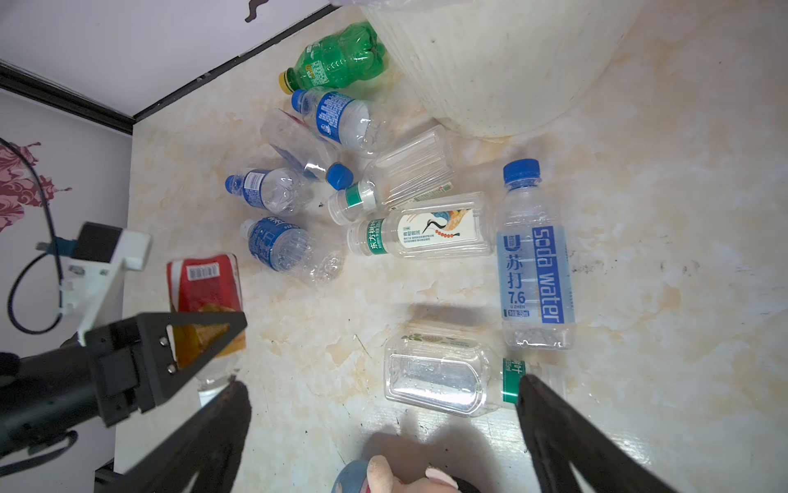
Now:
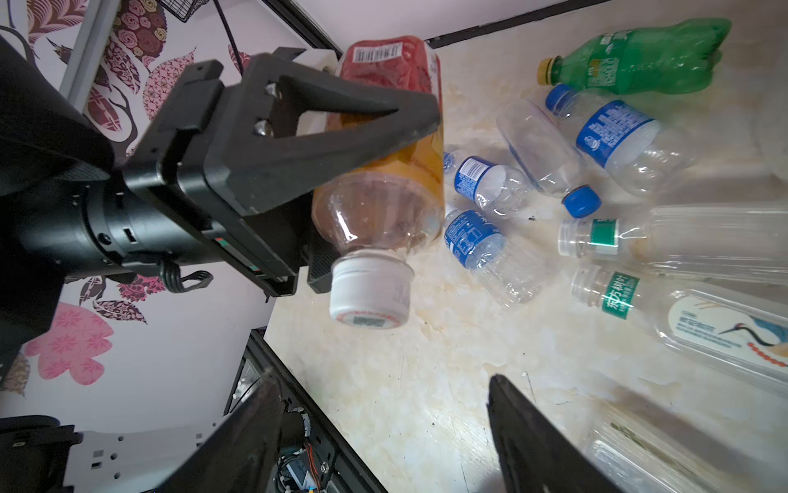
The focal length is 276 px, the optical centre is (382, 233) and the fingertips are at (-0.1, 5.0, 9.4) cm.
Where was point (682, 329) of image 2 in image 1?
[406, 241]
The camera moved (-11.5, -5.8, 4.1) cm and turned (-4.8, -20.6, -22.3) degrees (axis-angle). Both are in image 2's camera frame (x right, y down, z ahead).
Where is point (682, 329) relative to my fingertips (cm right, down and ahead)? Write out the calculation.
Same point in image 1: (406, 241)
Lens distortion: small
With the camera's turn undone = (406, 241) rotated by (4.8, 20.6, 22.3) degrees = (510, 248)
Parallax in x = 510 - 682 = -172 px
Pixels from centre = 510 - 382 = 128 px
Depth = (focal length * move right - pixels from centre * move ahead) / parallax = (276 * (-11.5) - 128 * 4.1) / (-172) = (-3174 - 524.8) / (-172) = -3698.8 / (-172) = 21.5 cm
Right of the camera ~ 23.4 cm
Down from the camera ~ 7.0 cm
Offset = (right, down, depth) - fingertips = (23.4, 7.0, 21.5) - (-0.1, 5.0, 9.4) = (23.5, 2.0, 12.1) cm
Is that point where the fingertips would close? no
